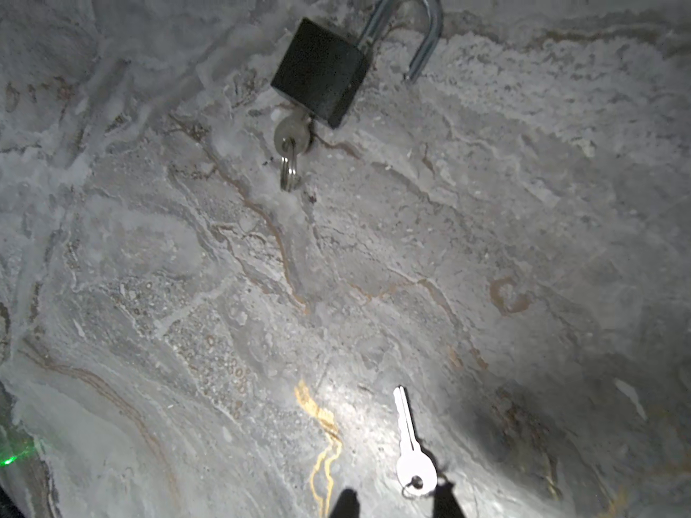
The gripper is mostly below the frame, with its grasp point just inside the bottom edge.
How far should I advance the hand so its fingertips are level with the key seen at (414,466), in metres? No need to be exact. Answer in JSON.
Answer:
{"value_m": 0.04}
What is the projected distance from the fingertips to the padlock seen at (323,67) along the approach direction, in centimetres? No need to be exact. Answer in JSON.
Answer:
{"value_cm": 10}
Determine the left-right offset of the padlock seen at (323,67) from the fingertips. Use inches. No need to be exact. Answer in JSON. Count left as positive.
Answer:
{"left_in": 1}
